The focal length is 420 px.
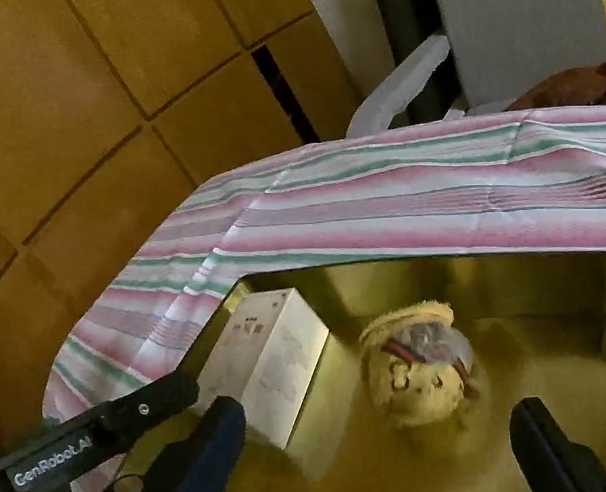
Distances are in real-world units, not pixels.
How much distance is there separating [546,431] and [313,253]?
32.2 cm

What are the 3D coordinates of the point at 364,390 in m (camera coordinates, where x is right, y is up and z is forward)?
(0.037, -0.090, 0.247)

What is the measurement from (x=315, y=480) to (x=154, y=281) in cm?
43.1

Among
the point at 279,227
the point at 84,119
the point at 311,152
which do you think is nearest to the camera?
the point at 279,227

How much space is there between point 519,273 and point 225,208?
0.48 metres

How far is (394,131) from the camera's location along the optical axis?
0.51 m

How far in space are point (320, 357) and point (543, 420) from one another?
21.5cm

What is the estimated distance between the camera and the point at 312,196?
49.2 centimetres

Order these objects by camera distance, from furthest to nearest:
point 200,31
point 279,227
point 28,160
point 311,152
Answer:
point 200,31 > point 28,160 > point 311,152 > point 279,227

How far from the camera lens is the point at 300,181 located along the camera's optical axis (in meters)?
0.55

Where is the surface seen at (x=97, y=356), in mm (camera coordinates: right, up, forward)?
(-289, -141, 511)

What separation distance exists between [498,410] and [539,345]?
4.5cm

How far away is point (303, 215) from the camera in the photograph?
46.7 centimetres

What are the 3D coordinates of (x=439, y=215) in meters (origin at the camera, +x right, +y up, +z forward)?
(0.113, 0.027, 0.334)

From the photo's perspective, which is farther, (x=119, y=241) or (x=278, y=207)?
(x=119, y=241)

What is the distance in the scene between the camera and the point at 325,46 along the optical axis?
130.9 centimetres

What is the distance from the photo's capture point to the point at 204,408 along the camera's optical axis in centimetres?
24.0

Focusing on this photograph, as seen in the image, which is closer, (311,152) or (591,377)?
(591,377)

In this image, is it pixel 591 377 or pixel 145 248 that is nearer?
pixel 591 377

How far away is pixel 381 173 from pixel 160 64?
28.28 inches

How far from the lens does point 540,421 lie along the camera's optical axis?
0.08 meters

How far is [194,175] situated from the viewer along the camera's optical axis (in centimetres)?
97.7

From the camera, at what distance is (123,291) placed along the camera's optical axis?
62.5 centimetres
